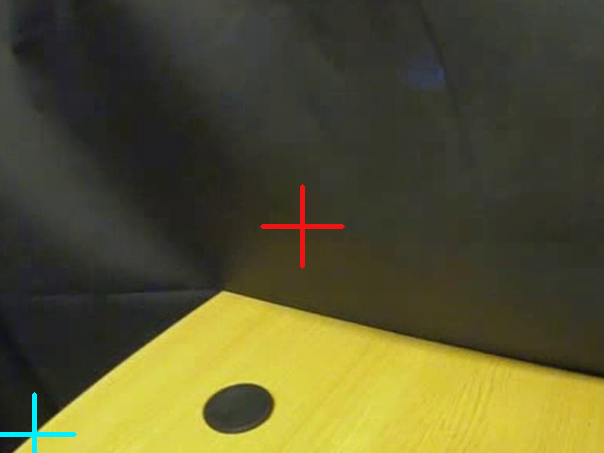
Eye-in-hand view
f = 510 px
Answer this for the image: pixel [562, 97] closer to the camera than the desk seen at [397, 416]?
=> yes
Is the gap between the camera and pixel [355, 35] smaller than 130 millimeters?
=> no
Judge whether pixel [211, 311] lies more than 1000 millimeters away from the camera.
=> no
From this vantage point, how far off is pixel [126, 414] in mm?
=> The camera is 325 millimeters from pixel [126, 414].
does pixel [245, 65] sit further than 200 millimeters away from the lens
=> yes
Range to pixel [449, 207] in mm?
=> 312 millimeters, roughly.
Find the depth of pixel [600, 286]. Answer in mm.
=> Somewhere near 270 millimeters.
